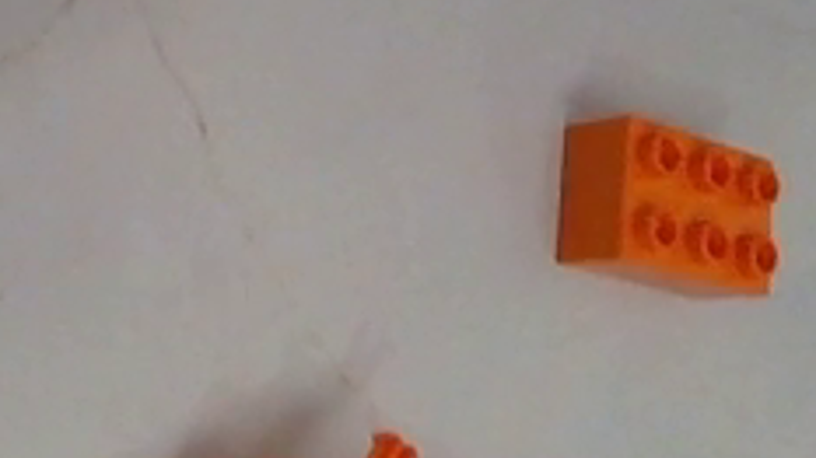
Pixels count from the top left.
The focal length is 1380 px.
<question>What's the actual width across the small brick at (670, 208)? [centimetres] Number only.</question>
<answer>3.3</answer>
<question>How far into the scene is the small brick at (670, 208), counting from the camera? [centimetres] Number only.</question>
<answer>29.2</answer>
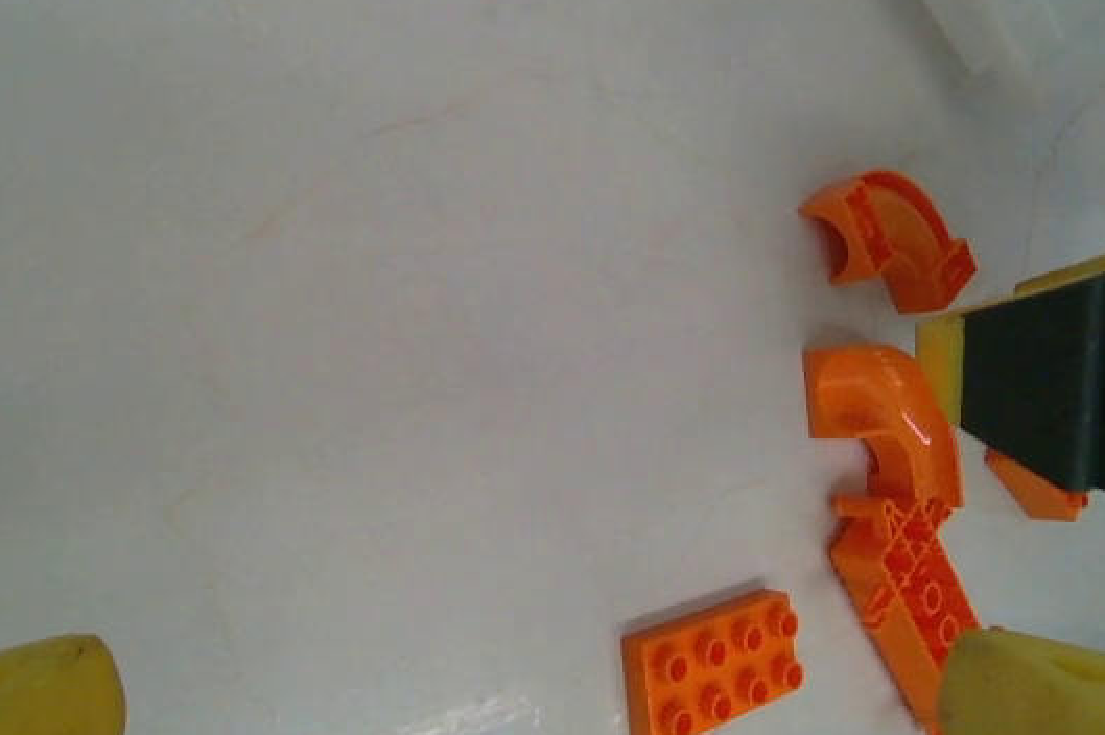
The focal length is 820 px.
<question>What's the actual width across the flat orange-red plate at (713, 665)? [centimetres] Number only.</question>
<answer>3.2</answer>
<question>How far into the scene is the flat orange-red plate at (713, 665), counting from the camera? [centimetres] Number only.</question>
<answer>23.5</answer>
